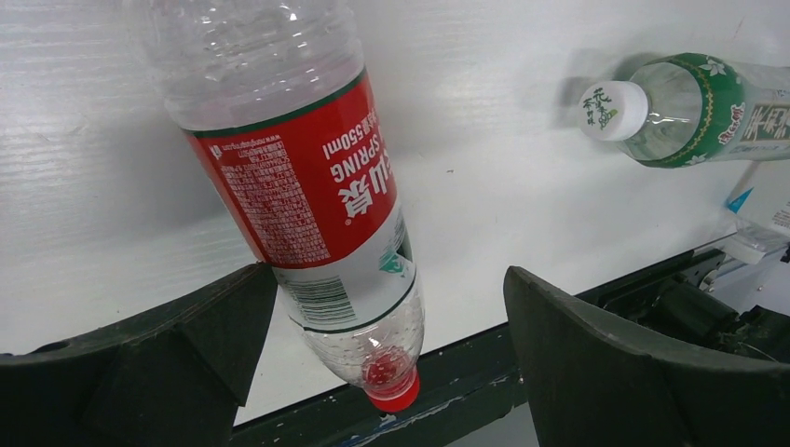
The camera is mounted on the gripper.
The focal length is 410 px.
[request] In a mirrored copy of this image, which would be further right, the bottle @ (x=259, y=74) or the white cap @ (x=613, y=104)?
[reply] the bottle
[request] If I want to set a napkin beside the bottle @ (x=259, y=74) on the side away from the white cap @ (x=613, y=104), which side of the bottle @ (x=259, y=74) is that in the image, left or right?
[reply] left
